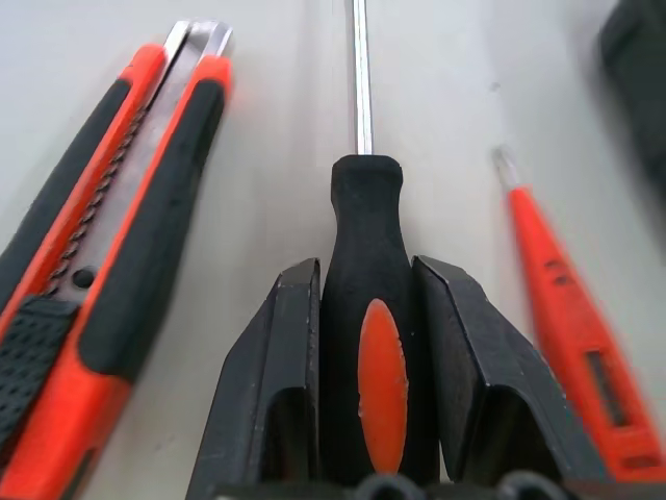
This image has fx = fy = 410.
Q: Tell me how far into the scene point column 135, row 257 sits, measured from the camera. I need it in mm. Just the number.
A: 93
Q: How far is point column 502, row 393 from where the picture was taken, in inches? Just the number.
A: 2.3
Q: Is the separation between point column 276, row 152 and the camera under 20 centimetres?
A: Yep.
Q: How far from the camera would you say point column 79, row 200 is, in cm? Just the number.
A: 10.4
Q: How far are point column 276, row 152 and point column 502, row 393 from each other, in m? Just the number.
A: 0.092
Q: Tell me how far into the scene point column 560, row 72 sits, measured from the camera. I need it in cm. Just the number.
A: 15.3
